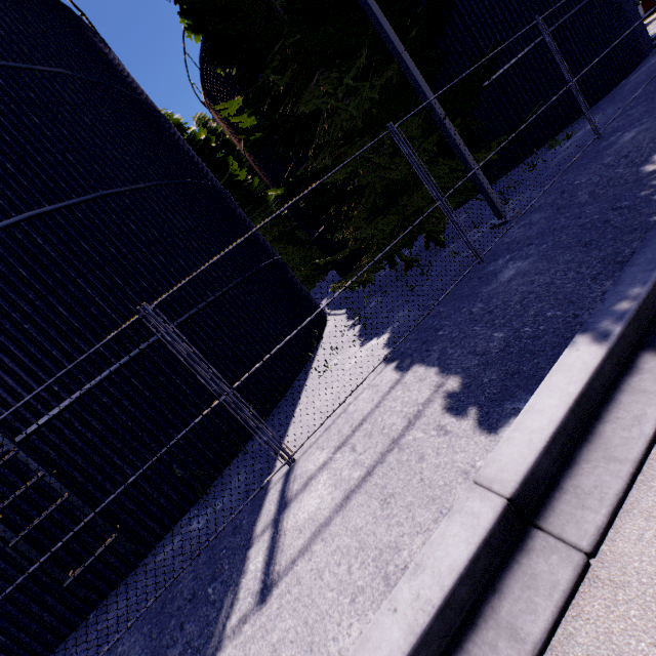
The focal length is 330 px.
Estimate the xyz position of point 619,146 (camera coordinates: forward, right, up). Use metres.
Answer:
(6.75, 6.00, 3.74)

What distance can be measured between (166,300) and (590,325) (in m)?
7.25

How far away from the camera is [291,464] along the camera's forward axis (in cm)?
504

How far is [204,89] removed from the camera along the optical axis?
658 inches

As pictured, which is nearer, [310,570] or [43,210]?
[310,570]

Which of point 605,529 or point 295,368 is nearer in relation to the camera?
point 605,529

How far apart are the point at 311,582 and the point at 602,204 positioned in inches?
279

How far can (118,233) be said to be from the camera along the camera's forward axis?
6.98 meters

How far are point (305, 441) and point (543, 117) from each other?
1380 centimetres

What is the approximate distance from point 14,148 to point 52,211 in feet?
4.58

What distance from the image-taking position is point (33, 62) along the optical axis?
7.25 m

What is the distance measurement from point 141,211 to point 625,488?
9.06 metres

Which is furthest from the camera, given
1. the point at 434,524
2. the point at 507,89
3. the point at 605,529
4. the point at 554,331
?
the point at 507,89

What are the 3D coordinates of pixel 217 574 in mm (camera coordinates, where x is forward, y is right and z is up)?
(4086, -1373, -3071)

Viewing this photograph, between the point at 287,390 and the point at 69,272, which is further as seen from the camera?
the point at 287,390

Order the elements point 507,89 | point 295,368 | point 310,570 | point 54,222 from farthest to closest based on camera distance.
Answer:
point 507,89 > point 295,368 > point 54,222 > point 310,570

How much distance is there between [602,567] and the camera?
186cm

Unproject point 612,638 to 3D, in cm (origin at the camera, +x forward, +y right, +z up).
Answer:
(162, 141, -153)

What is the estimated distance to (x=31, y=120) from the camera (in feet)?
21.8

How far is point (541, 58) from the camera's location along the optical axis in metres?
11.2

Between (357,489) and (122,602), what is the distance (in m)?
4.45

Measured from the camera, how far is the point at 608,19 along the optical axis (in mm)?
11547

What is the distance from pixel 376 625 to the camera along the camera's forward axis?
2117 mm
